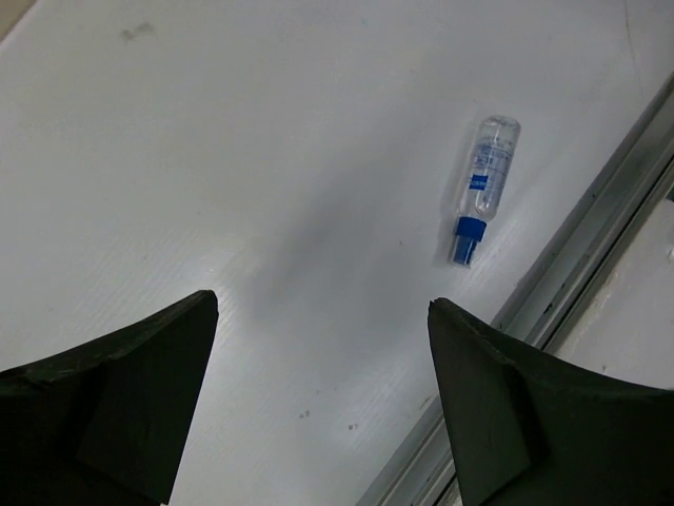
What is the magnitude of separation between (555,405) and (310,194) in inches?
11.79

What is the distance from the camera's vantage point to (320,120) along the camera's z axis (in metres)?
0.349

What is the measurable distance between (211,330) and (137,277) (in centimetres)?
21.3

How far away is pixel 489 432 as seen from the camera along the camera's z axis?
88mm

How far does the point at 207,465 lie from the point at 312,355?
119mm

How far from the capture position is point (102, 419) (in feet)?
0.259

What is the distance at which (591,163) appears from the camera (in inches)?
15.31

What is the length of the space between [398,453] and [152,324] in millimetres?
304

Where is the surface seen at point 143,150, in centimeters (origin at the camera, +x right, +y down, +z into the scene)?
(-15.4, -8.5, 32.7)

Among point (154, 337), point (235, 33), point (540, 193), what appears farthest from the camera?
point (540, 193)

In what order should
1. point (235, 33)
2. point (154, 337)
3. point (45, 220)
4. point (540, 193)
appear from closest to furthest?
point (154, 337)
point (45, 220)
point (235, 33)
point (540, 193)

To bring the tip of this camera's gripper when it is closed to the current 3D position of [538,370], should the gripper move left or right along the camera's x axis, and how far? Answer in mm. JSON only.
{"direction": "right", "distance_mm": 45}

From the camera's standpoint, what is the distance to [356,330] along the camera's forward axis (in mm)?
349

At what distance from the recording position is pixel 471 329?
10.7 cm

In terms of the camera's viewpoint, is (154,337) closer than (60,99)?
Yes

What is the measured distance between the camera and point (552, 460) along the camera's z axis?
0.208ft

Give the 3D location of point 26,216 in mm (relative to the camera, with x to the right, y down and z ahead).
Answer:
(-237, -31, 312)

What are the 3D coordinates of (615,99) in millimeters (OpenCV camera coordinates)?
(268, -151, 394)

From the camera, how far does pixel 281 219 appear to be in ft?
1.122

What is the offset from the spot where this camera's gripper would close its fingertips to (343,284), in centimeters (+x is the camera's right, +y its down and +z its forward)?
(1.2, 0.6, 19.9)

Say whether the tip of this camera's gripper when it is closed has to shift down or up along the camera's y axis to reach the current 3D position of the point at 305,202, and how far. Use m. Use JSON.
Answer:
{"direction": "up", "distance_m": 0.061}

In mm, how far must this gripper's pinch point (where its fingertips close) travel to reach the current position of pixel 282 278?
195

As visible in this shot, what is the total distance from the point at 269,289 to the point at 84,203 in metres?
0.157

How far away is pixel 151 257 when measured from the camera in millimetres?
325

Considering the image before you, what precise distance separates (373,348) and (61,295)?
0.819ft

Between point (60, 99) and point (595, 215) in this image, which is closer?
point (60, 99)
